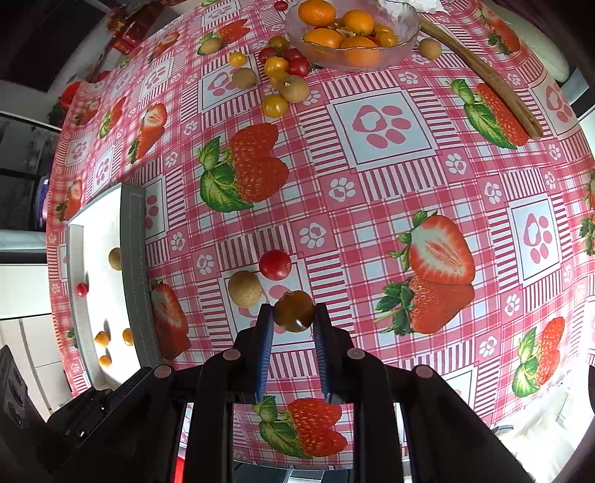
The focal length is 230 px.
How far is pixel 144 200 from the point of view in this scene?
8.37 inches

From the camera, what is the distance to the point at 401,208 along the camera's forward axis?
0.15 meters

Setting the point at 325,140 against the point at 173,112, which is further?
the point at 173,112

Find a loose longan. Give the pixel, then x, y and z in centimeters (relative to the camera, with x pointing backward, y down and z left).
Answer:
[244,288], at (-15.7, 2.5, 3.3)

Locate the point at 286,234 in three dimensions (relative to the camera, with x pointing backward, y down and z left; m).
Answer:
(-0.171, -0.014, 0.004)

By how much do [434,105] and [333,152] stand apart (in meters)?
0.11

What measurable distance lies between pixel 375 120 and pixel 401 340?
171mm

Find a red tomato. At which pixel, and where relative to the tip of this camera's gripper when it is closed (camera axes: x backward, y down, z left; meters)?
(275, 264), offset (-0.026, -0.029, 0.012)

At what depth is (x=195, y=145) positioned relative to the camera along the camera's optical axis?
0.20 metres

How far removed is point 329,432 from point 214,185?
9.65 inches

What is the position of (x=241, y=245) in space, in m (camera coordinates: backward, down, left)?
(-0.181, -0.006, 0.041)

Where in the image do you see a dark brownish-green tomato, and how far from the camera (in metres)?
[293, 310], 0.113 metres

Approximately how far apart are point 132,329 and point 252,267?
5.52 inches

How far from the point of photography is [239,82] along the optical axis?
171mm

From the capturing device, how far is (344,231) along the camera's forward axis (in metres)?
0.16

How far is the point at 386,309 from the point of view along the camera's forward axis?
0.15 metres

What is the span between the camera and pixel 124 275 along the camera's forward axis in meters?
0.18

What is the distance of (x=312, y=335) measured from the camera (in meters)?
0.16

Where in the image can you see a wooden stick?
(483, 74)

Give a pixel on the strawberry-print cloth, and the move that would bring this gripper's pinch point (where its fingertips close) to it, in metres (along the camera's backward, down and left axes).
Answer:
(383, 126), offset (-0.021, -0.137, -0.071)

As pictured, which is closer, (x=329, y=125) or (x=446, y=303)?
(x=446, y=303)

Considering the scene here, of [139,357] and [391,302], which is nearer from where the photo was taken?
[391,302]
